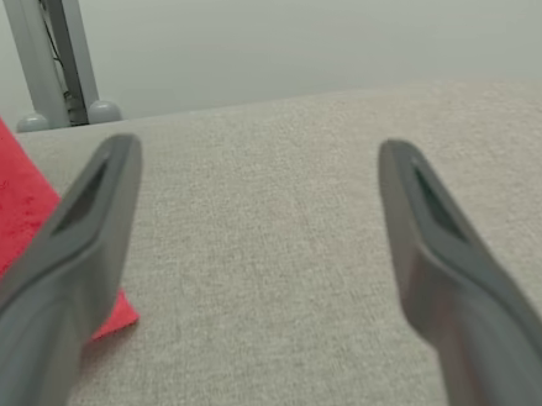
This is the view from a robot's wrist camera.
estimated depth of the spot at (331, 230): 29 centimeters
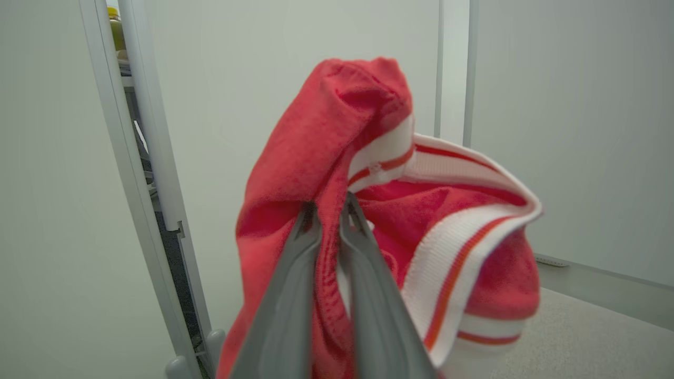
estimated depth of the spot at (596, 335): 34 centimeters
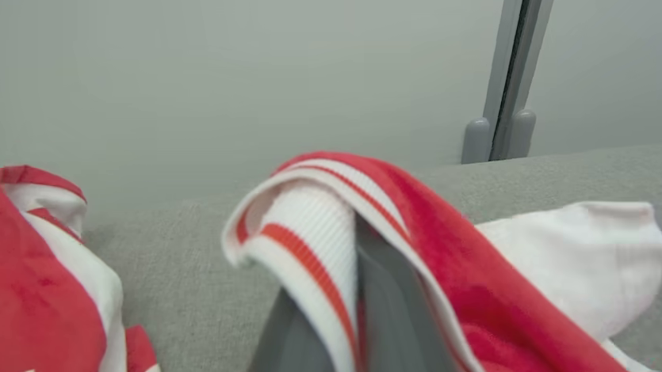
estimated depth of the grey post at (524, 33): 54 centimeters
